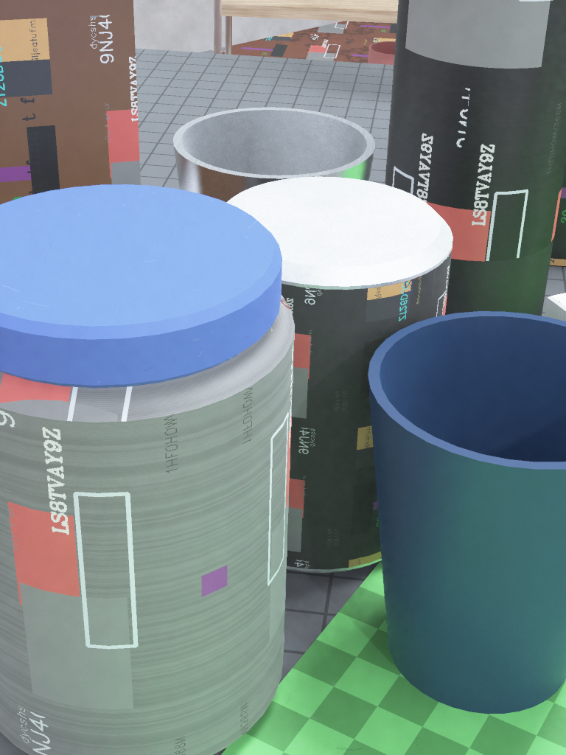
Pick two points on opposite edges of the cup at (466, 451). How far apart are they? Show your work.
Physical span ≈ 11.3 cm
Opposite edges: (466, 312), (466, 710)
Span in pixels = 710 - 312 = 398 px
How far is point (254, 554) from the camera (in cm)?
29.1
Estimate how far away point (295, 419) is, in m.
0.351
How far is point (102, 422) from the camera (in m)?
0.249
